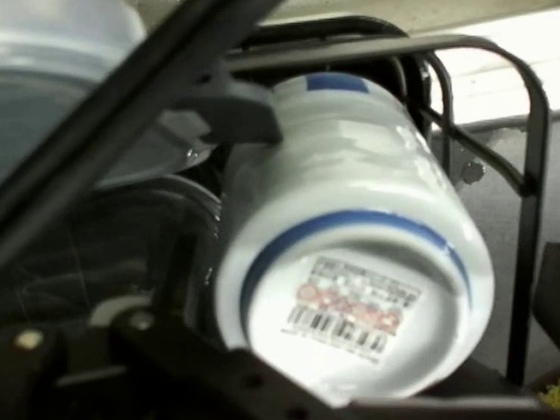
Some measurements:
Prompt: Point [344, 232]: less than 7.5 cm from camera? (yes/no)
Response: No

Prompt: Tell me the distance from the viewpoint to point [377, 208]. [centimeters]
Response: 15.1 cm

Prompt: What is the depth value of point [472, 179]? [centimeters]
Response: 30.3 cm

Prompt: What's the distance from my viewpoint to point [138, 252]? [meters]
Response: 0.218 m

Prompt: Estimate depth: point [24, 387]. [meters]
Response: 0.094 m

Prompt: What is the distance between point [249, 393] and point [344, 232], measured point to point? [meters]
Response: 0.064 m

